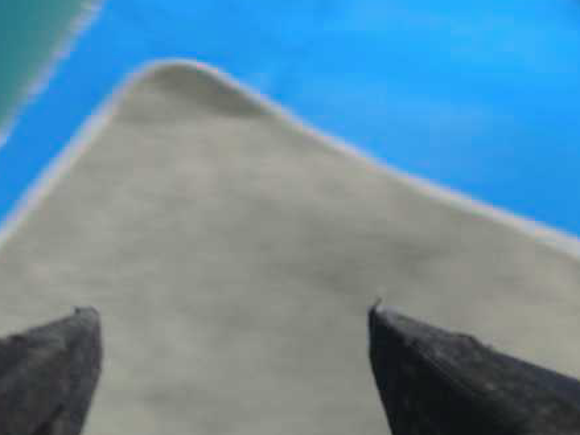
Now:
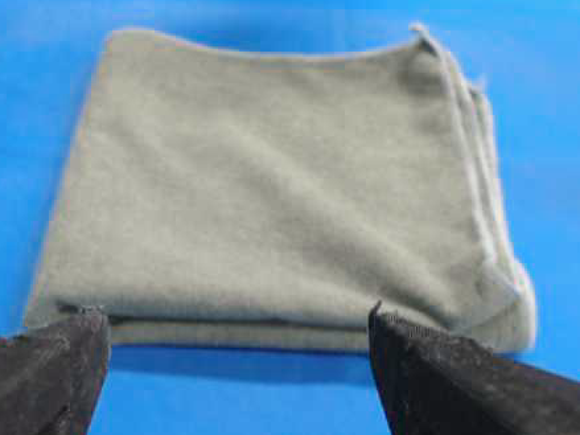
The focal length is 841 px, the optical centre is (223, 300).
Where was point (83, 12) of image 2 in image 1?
[414, 122]
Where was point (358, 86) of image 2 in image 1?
out of view
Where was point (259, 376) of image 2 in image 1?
out of view
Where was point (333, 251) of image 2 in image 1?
out of view
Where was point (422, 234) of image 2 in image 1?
out of view
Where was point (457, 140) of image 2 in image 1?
out of view
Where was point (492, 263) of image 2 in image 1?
out of view
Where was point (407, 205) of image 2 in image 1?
out of view
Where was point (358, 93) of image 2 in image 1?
out of view
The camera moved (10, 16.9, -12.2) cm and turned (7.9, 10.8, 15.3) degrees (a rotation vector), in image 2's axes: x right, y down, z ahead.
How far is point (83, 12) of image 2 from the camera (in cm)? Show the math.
In image 1: (414, 122)
Lens distortion: small
Corrected for the turn = (414, 122) rotated by (-7.9, -10.8, -15.3) degrees = (215, 220)
Parallax in y = 220 − 12 = 208 px
Pixels from centre = 220 − 300 = -80 px
Depth = (focal length × move down − pixels from centre × move ahead) / parallax = (841 × 16.9 − (-80) × (-12.2)) / 208 = (14212.9 − 976) / 208 = 13236.9 / 208 = 63.6 cm
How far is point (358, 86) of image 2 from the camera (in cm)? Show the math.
In image 1: out of view, so can't triangulate
Depth ≈ 53.2 cm
